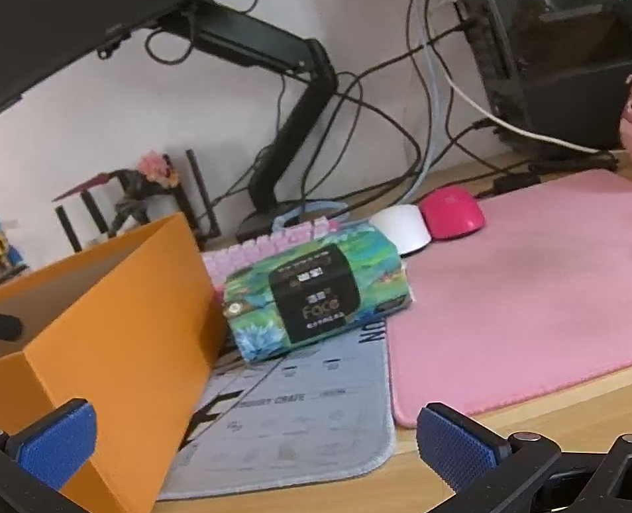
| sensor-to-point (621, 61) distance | 51.7 cm |
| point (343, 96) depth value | 71.0 cm |
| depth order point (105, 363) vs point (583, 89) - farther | point (583, 89) |
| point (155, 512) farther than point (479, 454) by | 14.2 cm |
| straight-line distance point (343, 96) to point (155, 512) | 61.9 cm |
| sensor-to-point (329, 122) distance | 75.6 cm |
